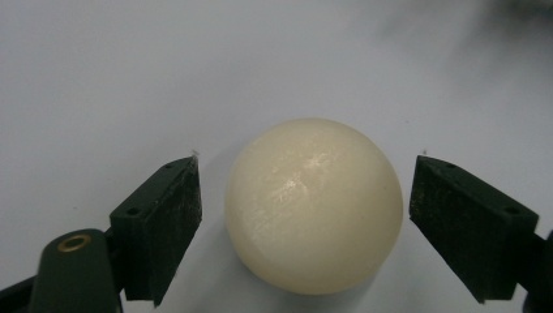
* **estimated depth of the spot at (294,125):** 11.4 cm
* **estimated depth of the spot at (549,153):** 15.0 cm
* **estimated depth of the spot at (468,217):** 7.2 cm
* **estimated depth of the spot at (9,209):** 12.8 cm
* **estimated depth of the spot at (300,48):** 17.9 cm
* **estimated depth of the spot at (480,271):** 6.9 cm
